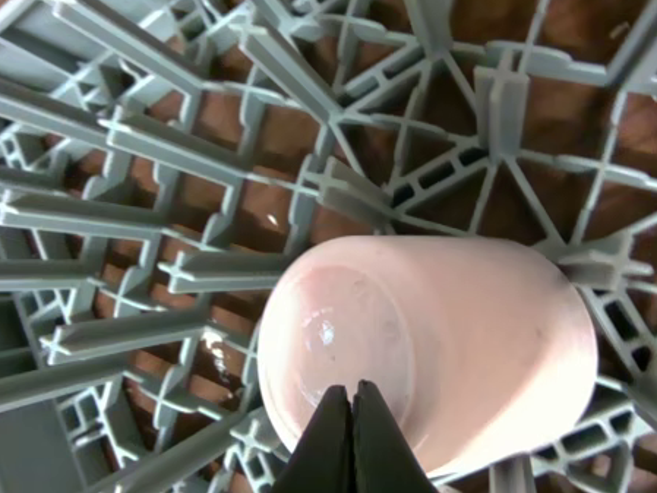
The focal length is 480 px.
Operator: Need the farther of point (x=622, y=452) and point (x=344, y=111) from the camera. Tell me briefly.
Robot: Measured from the camera, the farther of point (x=622, y=452) and point (x=344, y=111) is point (x=344, y=111).
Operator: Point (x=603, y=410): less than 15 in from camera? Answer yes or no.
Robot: Yes.
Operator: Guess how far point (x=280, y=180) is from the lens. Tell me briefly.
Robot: The camera is separated from point (x=280, y=180) by 8.8 in.
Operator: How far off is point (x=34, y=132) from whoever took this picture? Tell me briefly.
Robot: Seen from the camera, point (x=34, y=132) lies at a depth of 10.8 in.
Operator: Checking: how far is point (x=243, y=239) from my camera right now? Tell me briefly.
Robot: In camera coordinates, point (x=243, y=239) has a depth of 9.2 in.
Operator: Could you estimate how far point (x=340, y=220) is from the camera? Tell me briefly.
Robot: Measured from the camera, point (x=340, y=220) is 8.4 in away.
